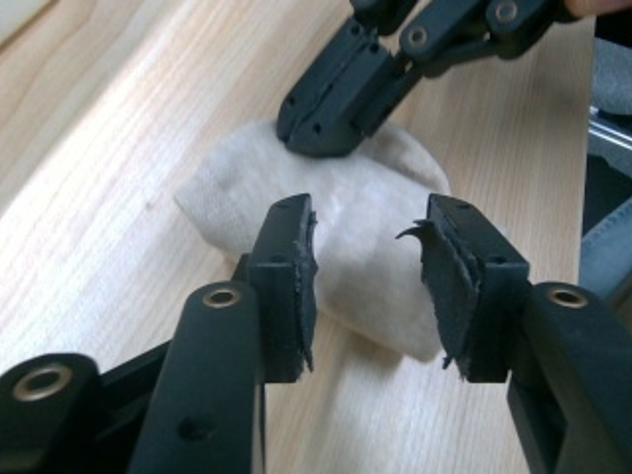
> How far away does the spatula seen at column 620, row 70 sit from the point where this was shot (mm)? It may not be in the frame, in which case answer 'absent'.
absent
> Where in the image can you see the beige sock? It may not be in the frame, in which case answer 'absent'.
column 336, row 226
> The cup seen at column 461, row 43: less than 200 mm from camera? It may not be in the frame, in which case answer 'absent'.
absent
